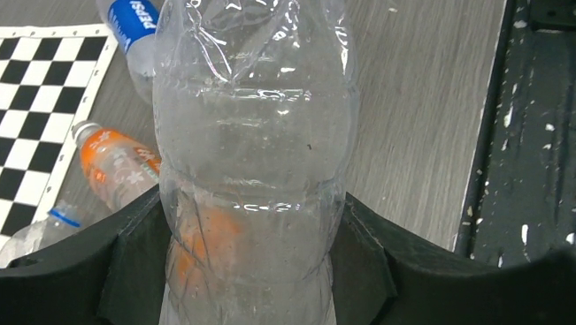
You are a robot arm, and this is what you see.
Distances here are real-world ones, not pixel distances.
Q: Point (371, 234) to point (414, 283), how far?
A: Around 2.8cm
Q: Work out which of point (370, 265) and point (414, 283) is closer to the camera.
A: Point (414, 283)
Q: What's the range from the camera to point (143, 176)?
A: Around 30.6cm
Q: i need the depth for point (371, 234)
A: Around 9.7cm
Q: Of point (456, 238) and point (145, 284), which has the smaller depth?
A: Point (145, 284)
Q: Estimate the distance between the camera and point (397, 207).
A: Around 31.7cm
